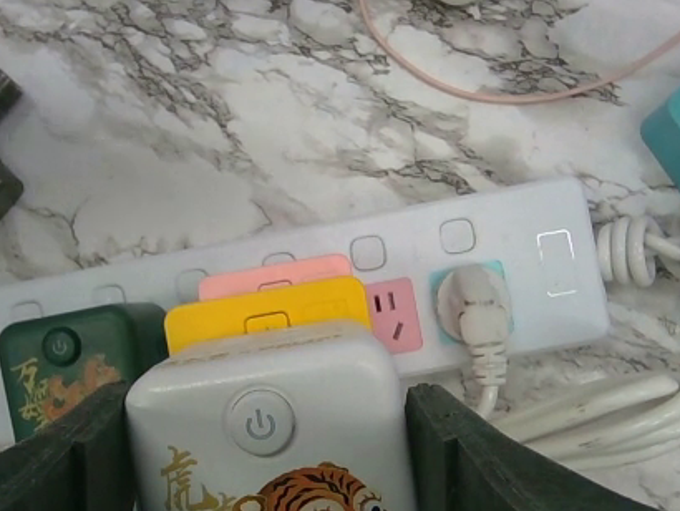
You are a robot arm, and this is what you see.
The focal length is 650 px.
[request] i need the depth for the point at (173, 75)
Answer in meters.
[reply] 0.369 meters.
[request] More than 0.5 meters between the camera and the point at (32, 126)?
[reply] No.
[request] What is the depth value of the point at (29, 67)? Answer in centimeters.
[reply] 37.4 centimeters.
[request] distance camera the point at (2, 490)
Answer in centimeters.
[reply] 8.1 centimeters.
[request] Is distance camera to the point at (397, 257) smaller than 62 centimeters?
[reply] Yes.
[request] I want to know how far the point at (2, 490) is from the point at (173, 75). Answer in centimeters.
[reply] 32.0 centimeters.
